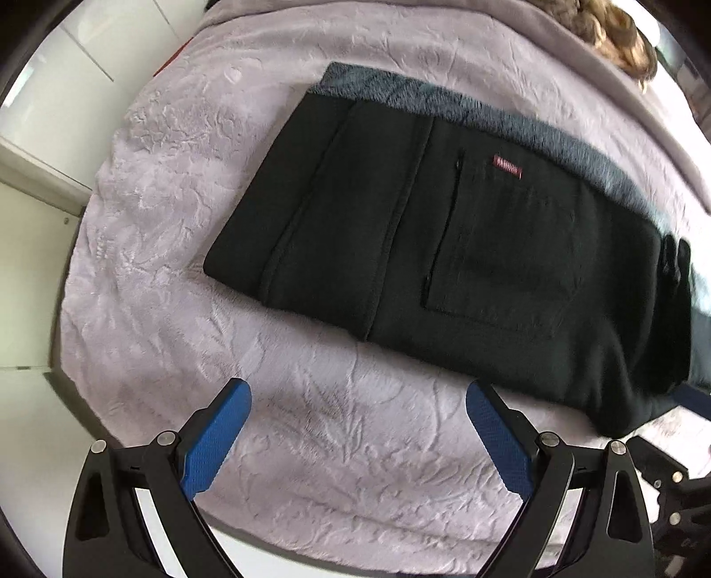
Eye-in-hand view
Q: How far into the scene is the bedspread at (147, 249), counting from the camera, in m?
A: ~0.167m.
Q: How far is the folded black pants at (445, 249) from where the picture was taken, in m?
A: ~0.143m.
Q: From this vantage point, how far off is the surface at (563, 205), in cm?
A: ~14.3cm.
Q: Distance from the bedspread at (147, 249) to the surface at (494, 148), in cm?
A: ~26.4cm.
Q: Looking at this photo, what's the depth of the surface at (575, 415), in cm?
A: ~13.9cm.
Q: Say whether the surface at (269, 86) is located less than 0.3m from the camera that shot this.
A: Yes.
